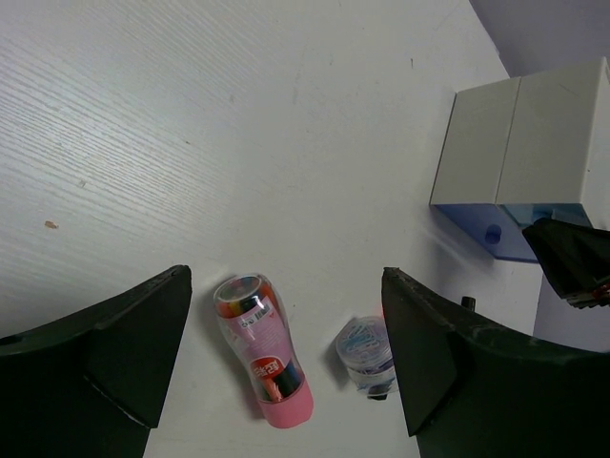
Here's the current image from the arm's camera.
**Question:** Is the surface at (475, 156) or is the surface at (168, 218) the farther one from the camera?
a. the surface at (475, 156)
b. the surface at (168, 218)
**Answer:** a

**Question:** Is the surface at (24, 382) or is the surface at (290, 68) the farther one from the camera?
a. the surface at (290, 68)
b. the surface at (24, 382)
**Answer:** a

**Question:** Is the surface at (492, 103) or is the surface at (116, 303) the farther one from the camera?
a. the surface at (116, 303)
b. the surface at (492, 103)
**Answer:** b

